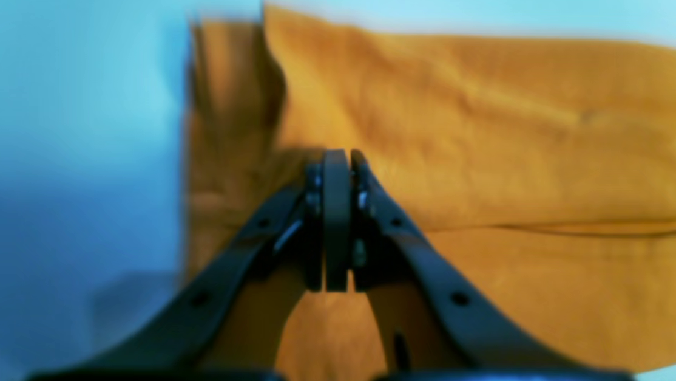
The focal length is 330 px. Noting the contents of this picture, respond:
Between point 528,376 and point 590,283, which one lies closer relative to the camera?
point 528,376

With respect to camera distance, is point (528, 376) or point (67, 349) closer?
point (528, 376)

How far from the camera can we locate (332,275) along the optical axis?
9.7 centimetres

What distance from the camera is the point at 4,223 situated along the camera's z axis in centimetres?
12.3

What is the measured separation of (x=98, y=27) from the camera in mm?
122

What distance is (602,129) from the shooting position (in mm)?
150

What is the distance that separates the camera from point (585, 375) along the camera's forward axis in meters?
0.041

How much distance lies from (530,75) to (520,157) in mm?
38

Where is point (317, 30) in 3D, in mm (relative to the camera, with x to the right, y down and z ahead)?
(-8, -65, 134)

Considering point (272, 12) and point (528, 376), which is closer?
point (528, 376)

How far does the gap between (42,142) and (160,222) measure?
0.054m

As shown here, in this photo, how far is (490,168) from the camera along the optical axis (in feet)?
0.478

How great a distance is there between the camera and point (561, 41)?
14.8cm

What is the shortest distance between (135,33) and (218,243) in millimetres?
87

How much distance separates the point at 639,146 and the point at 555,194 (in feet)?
0.158

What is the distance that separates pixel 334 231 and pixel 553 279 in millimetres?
113

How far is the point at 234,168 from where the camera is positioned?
0.130 m

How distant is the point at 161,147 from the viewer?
12.8cm

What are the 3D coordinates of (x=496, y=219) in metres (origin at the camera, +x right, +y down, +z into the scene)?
(0.069, 0.012, 0.144)

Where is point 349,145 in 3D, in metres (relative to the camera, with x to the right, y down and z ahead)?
(0.005, -0.019, 0.137)

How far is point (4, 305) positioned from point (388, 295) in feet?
0.481
